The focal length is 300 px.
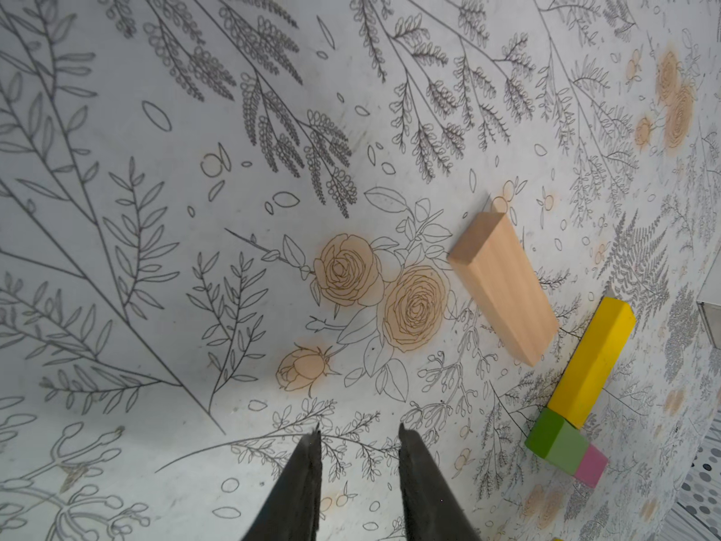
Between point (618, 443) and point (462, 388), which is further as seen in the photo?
point (618, 443)

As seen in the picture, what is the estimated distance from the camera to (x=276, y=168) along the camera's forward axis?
9.8 centimetres

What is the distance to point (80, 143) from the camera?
0.240 ft

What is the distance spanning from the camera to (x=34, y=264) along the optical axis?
7.3 centimetres

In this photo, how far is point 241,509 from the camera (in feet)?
0.384

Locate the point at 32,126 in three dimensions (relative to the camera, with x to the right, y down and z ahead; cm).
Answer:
(-7.6, -3.1, 6.9)

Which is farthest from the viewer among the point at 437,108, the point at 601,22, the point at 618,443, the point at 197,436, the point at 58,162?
the point at 618,443

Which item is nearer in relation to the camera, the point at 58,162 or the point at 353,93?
the point at 58,162

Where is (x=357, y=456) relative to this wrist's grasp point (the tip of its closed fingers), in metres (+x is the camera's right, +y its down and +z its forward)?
(0.001, 0.031, 0.047)

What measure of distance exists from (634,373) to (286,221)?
0.374 m

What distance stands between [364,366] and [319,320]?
1.25 inches

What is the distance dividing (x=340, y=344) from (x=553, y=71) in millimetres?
163

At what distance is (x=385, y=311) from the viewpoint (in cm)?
13.3

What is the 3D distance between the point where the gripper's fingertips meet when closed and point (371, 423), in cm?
5.0

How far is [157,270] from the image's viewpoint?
87 millimetres

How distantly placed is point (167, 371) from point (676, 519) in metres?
0.915

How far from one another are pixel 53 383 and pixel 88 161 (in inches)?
2.23

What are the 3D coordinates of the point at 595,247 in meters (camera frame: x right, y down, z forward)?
(0.162, -0.015, 0.214)

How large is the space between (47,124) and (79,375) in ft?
0.201

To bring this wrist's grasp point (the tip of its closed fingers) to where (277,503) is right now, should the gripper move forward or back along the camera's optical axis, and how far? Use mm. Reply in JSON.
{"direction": "back", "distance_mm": 30}

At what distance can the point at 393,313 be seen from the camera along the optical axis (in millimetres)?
135

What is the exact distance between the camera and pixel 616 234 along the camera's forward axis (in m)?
0.226

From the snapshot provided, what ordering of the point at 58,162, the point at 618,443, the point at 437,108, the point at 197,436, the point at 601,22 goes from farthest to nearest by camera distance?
the point at 618,443 → the point at 601,22 → the point at 437,108 → the point at 197,436 → the point at 58,162

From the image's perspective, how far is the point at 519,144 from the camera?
15.3cm

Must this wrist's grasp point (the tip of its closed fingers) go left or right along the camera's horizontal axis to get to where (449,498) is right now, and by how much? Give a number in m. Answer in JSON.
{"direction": "right", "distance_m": 0.021}

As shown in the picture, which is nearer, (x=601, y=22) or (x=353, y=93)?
(x=353, y=93)

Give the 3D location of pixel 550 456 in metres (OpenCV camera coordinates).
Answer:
(0.132, 0.121, 0.214)
